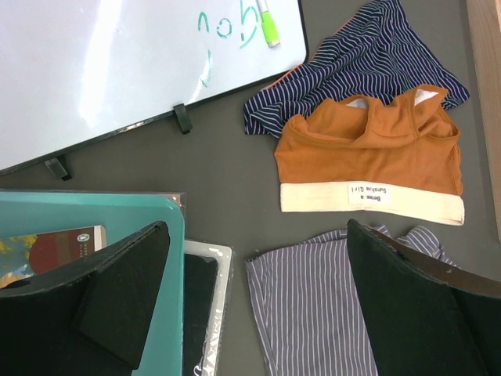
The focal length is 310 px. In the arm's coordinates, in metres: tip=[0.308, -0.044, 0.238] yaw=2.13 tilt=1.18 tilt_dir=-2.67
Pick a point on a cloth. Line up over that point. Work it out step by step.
Cloth: pixel (308, 317)
Where the gripper would land: (219, 258)
Error right in the image: about 0.107 m
Error up in the image: about -0.066 m
Image right, in the arm's axes = (cos(yaw), sin(yaw)) = (cos(2.13), sin(2.13)) = (-0.531, 0.848)
Image up, in the arm's axes = (-sin(yaw), cos(yaw)) = (-0.848, -0.531)
Move = error right * image right + error up * image up = 0.107 * (-0.531, 0.848) + (-0.066) * (-0.848, -0.531) = (-0.001, 0.126) m
Target = tip + move = (0.308, -0.044) + (-0.001, 0.126) = (0.307, 0.082) m
Length of the move = sqrt((-0.001)^2 + 0.126^2) = 0.126 m
Lined up to begin with (within 0.02 m)? 0.126 >= 0.02, so no
